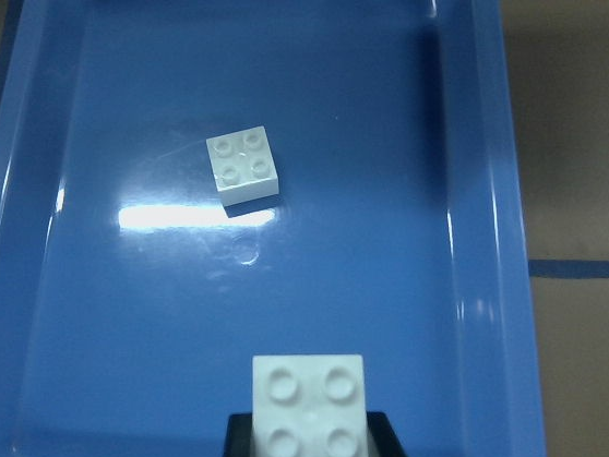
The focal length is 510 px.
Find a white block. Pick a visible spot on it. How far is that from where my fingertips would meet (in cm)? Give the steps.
Where the fingertips would meet: pixel (306, 444), depth ≈ 16.0 cm
White block: pixel (309, 411), depth ≈ 13.9 cm
Forward = object depth - fingertip depth = 13.9 - 16.0 = -2.1 cm
Right of the fingertips ≈ -0.1 cm
Down from the fingertips ≈ -1.6 cm
Distance = sqrt(forward^2 + right^2 + down^2) = sqrt((-2.1)^2 + (-0.1)^2 + (-1.6)^2) = 2.6 cm
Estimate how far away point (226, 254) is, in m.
0.269
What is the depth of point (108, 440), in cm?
24.6
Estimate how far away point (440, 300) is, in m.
0.257
